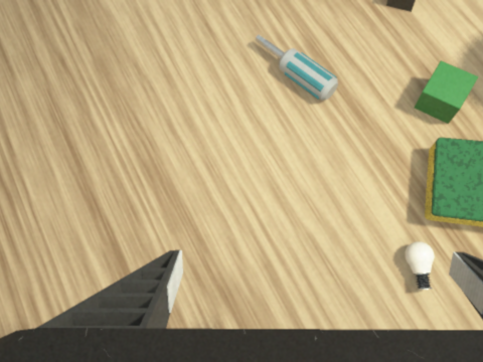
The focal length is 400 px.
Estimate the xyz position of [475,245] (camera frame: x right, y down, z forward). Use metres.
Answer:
(0.182, 0.051, 0.308)

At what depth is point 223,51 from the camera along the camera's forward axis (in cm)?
39.4

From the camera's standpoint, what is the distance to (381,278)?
315 millimetres

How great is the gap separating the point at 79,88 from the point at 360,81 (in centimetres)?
27.5

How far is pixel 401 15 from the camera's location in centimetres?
36.8

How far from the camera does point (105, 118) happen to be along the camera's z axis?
39.9cm

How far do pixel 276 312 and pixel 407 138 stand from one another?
0.600 feet

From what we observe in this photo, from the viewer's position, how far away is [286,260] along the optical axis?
0.33 meters

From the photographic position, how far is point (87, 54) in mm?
423

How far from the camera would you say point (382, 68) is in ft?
1.18

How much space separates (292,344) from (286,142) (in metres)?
0.30

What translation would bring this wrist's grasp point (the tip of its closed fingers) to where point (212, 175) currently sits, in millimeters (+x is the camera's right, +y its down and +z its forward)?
(-54, -35, 215)

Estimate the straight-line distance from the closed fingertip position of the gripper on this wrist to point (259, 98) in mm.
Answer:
249

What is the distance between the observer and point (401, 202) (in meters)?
0.33

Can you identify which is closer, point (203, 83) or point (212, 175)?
point (212, 175)

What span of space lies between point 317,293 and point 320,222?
57 mm

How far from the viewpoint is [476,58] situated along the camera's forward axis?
344mm

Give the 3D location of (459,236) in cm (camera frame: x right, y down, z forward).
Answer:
(17.2, 4.4, 31.2)

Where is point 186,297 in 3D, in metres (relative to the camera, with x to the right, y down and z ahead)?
(-0.046, 0.097, 0.341)

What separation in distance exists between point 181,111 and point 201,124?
2.4 centimetres

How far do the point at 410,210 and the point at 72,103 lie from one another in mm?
335
